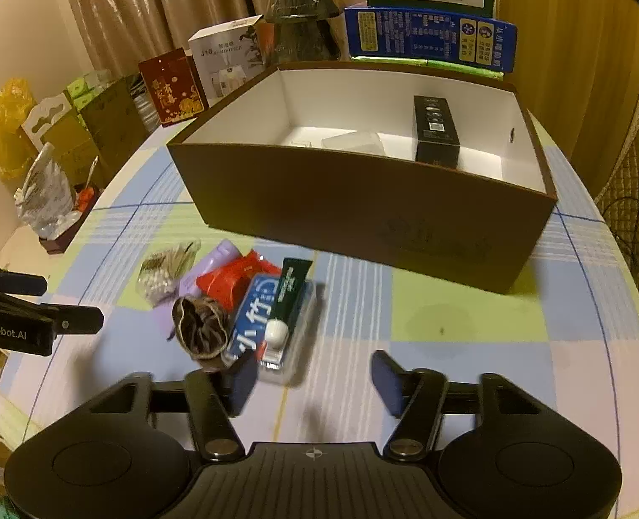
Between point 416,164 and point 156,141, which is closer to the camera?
point 416,164

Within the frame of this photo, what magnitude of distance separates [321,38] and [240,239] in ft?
1.27

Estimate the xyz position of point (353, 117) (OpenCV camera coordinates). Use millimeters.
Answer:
(51, -213, 436)

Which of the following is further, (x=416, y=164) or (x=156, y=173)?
(x=156, y=173)

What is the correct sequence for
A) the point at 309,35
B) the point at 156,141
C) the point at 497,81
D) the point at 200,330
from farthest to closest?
the point at 156,141, the point at 309,35, the point at 497,81, the point at 200,330

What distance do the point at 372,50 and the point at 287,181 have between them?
36.3cm

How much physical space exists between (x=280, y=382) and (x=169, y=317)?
0.411 ft

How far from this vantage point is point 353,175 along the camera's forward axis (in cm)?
22.3

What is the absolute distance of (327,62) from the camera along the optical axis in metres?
0.38

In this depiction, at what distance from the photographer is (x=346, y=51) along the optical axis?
49.0cm

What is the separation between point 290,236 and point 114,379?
22.9 centimetres

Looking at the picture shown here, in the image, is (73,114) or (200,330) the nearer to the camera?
(200,330)

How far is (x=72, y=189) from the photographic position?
35.90 inches

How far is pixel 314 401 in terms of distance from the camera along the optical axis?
8.51 inches

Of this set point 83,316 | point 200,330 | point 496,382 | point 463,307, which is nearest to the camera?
point 496,382

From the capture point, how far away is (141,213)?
403 millimetres

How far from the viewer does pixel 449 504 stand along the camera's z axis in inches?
1.48

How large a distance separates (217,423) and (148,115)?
1.64 m

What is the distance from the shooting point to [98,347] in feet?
0.87

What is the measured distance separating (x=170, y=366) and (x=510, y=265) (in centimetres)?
30.4

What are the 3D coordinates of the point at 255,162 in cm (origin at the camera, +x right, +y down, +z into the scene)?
(-5.2, -8.1, 24.9)

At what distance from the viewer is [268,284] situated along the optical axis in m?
0.26

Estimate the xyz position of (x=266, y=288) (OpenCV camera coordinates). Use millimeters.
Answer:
(-43, 23, 252)
